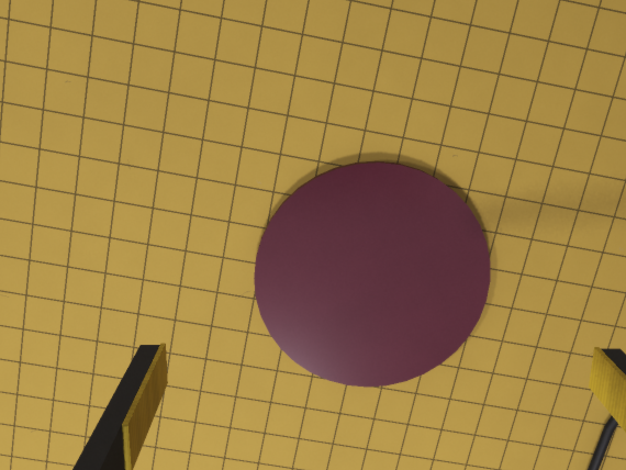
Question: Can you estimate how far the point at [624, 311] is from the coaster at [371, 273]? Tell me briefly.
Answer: Somewhere around 111 millimeters.

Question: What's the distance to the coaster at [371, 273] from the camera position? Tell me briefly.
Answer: Estimated at 269 millimeters.

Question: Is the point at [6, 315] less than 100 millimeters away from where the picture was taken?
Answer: Nope

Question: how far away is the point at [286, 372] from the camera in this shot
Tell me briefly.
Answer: Somewhere near 284 millimeters.

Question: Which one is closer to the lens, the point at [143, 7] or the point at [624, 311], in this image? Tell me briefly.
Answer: Should be the point at [143, 7].

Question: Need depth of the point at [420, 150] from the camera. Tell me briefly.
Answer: Close to 260 millimeters.

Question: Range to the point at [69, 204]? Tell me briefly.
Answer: Estimated at 261 millimeters.

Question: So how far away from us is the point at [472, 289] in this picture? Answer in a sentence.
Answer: It's roughly 272 millimeters from the lens.

